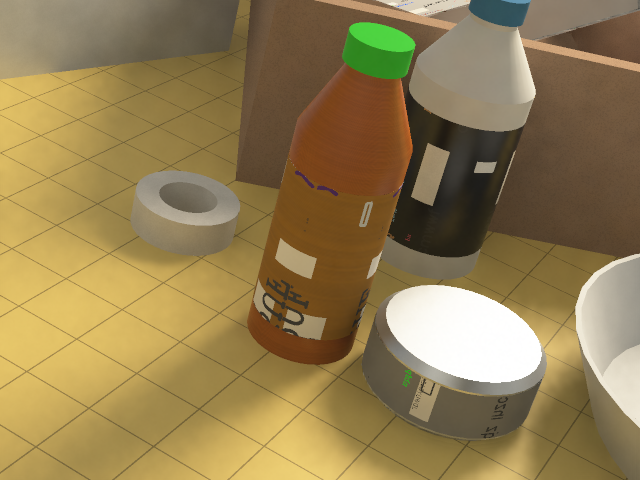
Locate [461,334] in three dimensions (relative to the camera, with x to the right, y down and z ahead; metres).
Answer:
(0.067, 0.045, 0.599)

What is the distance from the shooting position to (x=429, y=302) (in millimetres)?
617

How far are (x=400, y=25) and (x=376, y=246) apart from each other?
0.168 metres

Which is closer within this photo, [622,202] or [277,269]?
[277,269]

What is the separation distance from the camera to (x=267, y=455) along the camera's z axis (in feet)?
1.792

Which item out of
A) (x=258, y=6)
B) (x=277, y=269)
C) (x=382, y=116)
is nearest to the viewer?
(x=382, y=116)

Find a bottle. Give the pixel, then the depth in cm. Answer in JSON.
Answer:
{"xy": [460, 140], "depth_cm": 66.2}

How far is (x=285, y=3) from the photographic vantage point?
693 mm

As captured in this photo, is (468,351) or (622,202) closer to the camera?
(468,351)

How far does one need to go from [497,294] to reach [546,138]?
0.330 ft

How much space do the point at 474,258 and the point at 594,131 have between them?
0.347 feet

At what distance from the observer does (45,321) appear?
23.23 inches

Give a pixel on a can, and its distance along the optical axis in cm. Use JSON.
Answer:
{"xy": [453, 362], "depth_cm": 57.7}

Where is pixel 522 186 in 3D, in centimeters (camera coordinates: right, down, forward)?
(12.1, -3.2, 75.5)

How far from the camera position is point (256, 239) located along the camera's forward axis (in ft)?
2.290

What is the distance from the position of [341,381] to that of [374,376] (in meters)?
0.019

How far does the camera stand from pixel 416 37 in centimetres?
70.5

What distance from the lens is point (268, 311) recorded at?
1.982ft

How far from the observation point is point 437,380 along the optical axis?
56.8cm
